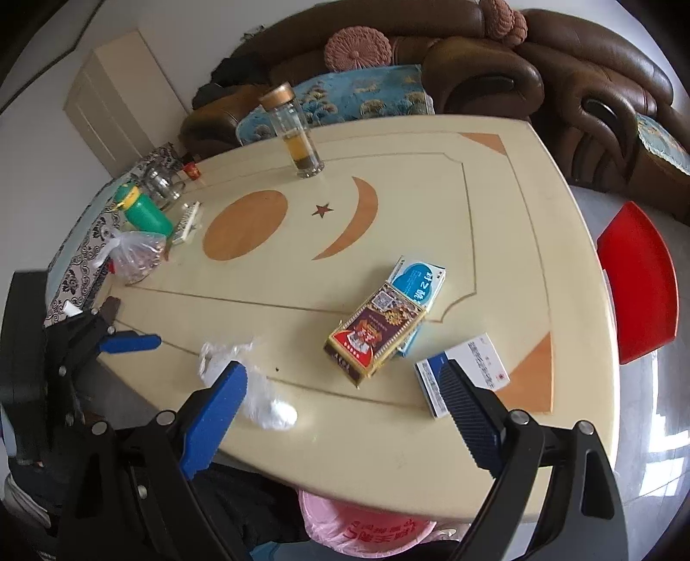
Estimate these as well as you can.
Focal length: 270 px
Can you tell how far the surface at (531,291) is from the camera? The surface at (531,291) sits 10.6 inches from the camera.
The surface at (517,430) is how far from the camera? The distance from the camera to the surface at (517,430) is 2.4 inches.
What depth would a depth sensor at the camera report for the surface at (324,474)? Relative to the camera, the surface at (324,474) sits at a depth of 9.3 inches.
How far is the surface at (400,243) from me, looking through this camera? From the lens, the surface at (400,243) is about 14.3 inches away.
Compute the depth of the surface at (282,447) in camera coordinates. The surface at (282,447) has a depth from the camera of 10.4 inches.
